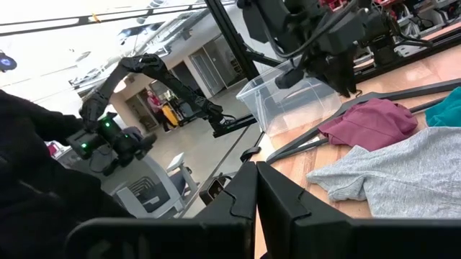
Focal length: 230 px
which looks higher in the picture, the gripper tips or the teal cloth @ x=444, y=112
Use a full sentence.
In the picture, the teal cloth @ x=444, y=112 appears higher than the gripper tips.
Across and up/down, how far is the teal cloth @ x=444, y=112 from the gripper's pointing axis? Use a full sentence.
In the gripper's own frame, pointing the fingers straight at the teal cloth @ x=444, y=112 calls for a shift of 0.303m to the right and 0.038m down.
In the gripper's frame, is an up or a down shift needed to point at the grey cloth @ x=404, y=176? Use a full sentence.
In the end effector's frame, pointing straight at the grey cloth @ x=404, y=176 requires the gripper to move down.
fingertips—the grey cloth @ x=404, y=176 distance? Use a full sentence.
The gap from the gripper tips to the grey cloth @ x=404, y=176 is around 0.265m.
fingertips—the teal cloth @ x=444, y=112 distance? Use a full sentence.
The gap from the gripper tips to the teal cloth @ x=444, y=112 is around 0.383m.
